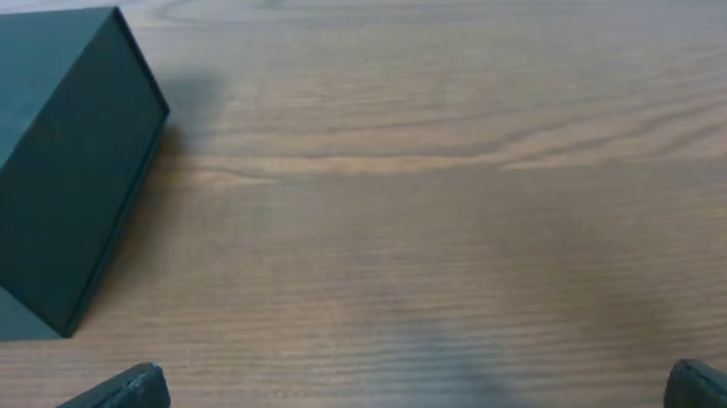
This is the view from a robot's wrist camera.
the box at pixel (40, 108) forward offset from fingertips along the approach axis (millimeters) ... 173
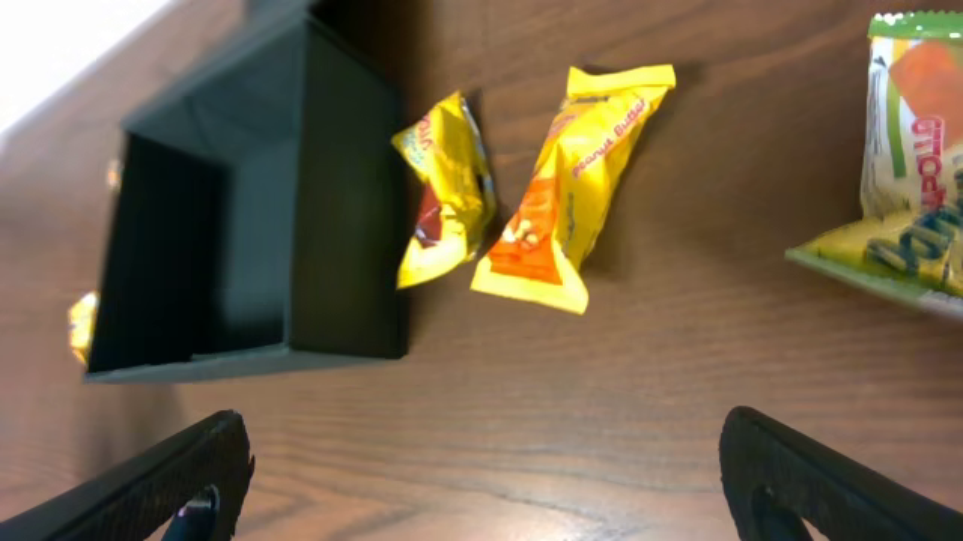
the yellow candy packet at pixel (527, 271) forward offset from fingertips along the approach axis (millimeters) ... 128
